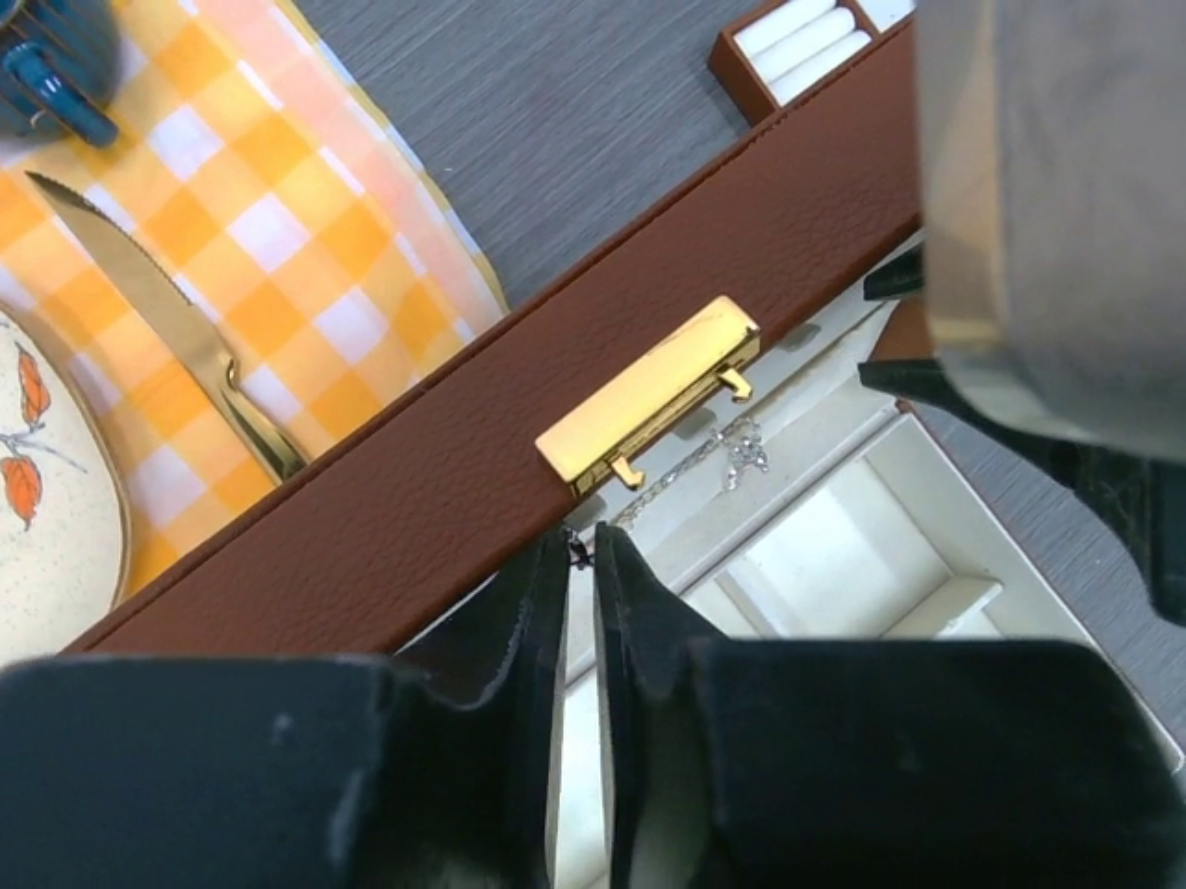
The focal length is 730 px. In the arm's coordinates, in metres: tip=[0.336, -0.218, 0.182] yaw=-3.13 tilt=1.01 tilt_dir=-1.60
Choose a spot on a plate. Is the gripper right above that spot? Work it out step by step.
Plate: pixel (39, 482)
Where the gripper would land: (554, 539)
Gap right in the picture ≈ -0.204 m
Gap up in the picture ≈ 0.022 m
Picture right, in the arm's axes = (cos(yaw), sin(yaw)) = (cos(-3.13), sin(-3.13)) = (-1.000, -0.012)
Picture up, in the arm's axes = (-sin(yaw), cos(yaw)) = (0.012, -1.000)
Move = gap right · picture right + gap up · picture up = -0.204 · (-1.000, -0.012) + 0.022 · (0.012, -1.000) = (0.204, -0.020) m
Goal = tip + move = (0.336, -0.218) + (0.204, -0.020) = (0.540, -0.238) m
Distance to move = √(0.204² + (-0.020)²) = 0.205 m
Lined up (within 0.02 m)? 0.205 ≥ 0.02, so no
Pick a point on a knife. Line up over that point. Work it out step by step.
Knife: pixel (204, 352)
Where the gripper would land: (554, 539)
Gap right in the picture ≈ -0.146 m
Gap up in the picture ≈ 0.078 m
Picture right, in the arm's axes = (cos(yaw), sin(yaw)) = (cos(-3.13), sin(-3.13)) = (-1.000, -0.012)
Picture up, in the arm's axes = (-sin(yaw), cos(yaw)) = (0.012, -1.000)
Move = gap right · picture right + gap up · picture up = -0.146 · (-1.000, -0.012) + 0.078 · (0.012, -1.000) = (0.147, -0.076) m
Goal = tip + move = (0.336, -0.218) + (0.147, -0.076) = (0.483, -0.294) m
Distance to move = √(0.147² + (-0.076)²) = 0.165 m
Lined up before moving (within 0.02 m)? 0.165 ≥ 0.02, so no
